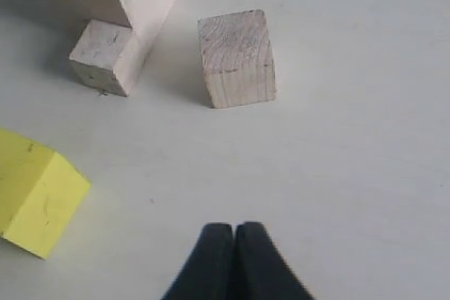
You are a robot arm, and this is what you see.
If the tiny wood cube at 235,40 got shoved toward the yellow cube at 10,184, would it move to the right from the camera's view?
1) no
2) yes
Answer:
1)
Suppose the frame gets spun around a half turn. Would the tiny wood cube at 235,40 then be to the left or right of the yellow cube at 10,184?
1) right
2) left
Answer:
2)
